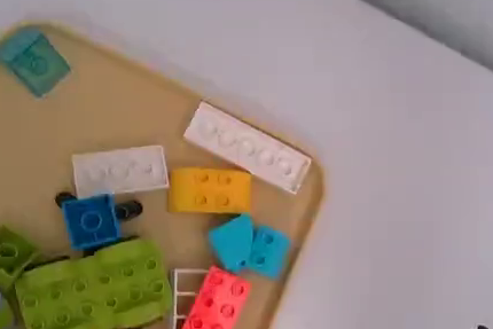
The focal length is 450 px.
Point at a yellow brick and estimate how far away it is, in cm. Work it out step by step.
Pixel: (209, 190)
Endpoints: (169, 188), (250, 192)
Span in pixels = sqrt((250 - 169)^2 + (192 - 188)^2) = 81 px
True span ≈ 6.0 cm
Depth = focal length * true span / span in pixels = 450 * 6.0 / 81 = 33.3 cm
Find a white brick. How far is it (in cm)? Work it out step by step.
Pixel: (249, 147)
Endpoints: (192, 119), (304, 177)
Span in pixels = sqrt((304 - 192)^2 + (177 - 119)^2) = 126 px
True span ≈ 9.6 cm
Depth = focal length * true span / span in pixels = 450 * 9.6 / 126 = 34.3 cm
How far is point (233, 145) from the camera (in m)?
0.339
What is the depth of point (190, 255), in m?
0.336
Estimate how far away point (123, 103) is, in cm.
33.8
